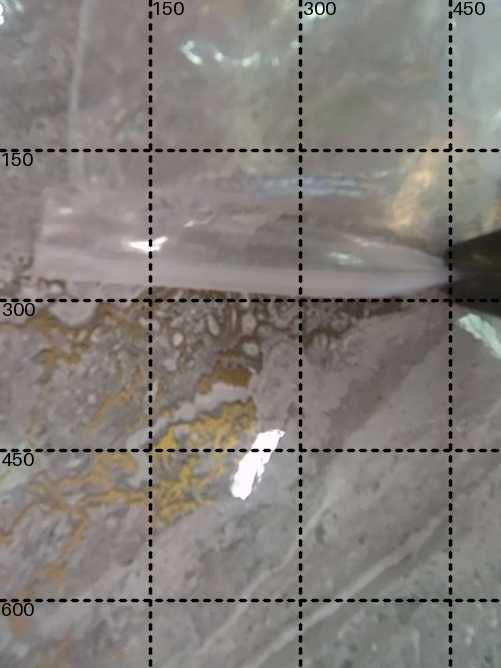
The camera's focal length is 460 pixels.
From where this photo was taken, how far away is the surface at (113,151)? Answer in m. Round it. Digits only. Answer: 0.08
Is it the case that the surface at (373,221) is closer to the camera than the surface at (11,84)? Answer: No
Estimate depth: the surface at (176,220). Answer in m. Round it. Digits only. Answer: 0.08
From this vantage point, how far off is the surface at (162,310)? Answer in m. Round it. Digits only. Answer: 0.08
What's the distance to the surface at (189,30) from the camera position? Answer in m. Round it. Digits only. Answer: 0.08
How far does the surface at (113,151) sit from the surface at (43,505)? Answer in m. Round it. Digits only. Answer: 0.06
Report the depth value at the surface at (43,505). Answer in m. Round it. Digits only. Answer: 0.08
